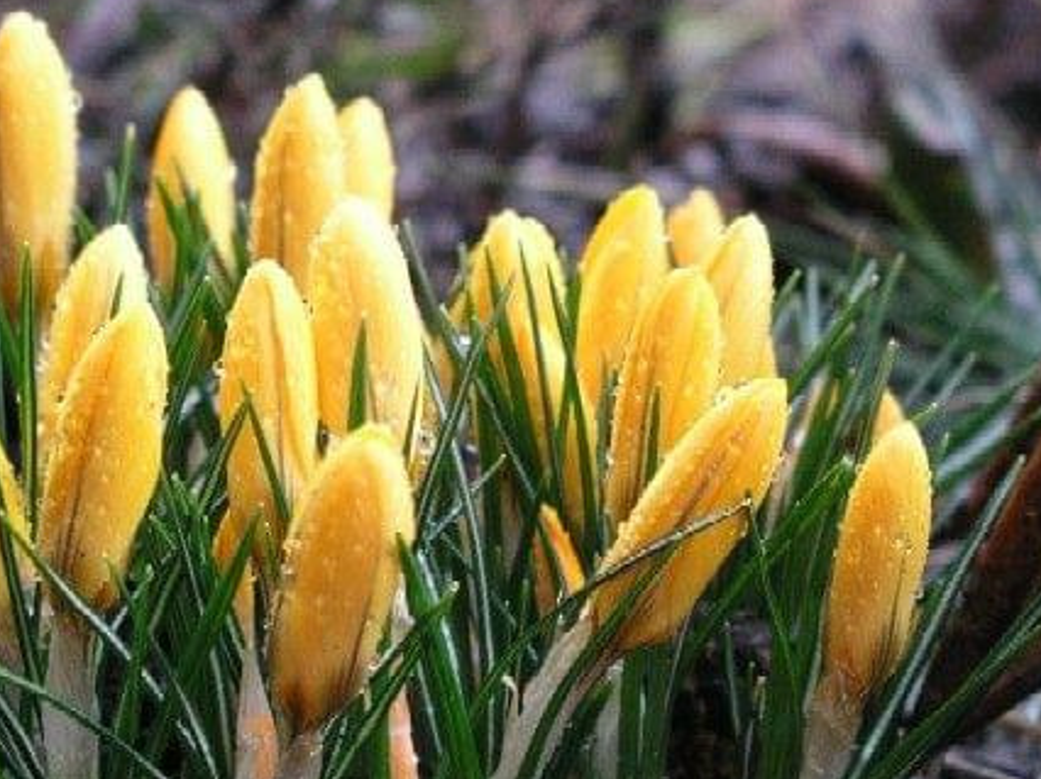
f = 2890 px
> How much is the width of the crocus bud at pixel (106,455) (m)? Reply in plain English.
Width-wise, the crocus bud at pixel (106,455) comes in at 0.013 metres.
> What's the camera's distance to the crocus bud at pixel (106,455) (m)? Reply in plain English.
The z-distance from the camera to the crocus bud at pixel (106,455) is 0.331 metres.
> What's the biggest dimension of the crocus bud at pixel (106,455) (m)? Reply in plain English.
The longest visible dimension of the crocus bud at pixel (106,455) is 0.034 metres.
